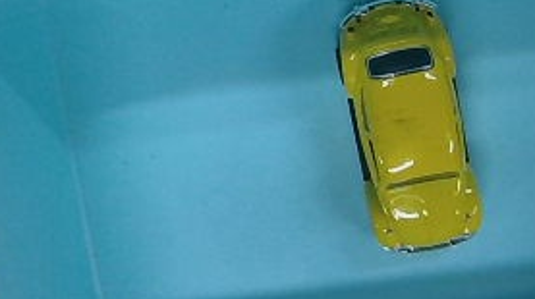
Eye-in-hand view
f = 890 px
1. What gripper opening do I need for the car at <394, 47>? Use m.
0.044 metres
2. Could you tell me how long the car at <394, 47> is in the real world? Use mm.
107 millimetres
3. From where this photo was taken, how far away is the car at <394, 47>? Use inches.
14.0 inches
